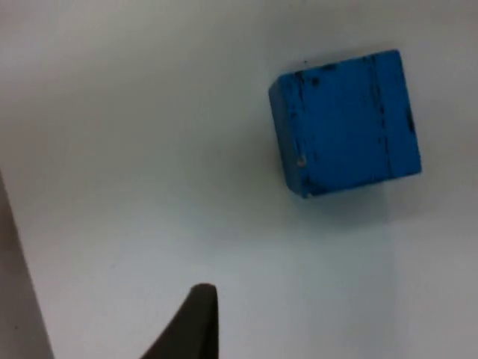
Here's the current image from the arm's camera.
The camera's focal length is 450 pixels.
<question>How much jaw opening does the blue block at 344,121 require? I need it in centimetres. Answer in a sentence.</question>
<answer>To fit around the blue block at 344,121, the fingers should spread 6.0 cm.</answer>
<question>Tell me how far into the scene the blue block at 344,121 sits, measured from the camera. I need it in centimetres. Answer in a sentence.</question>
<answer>By my estimate, the blue block at 344,121 is 18.7 cm from the camera.</answer>
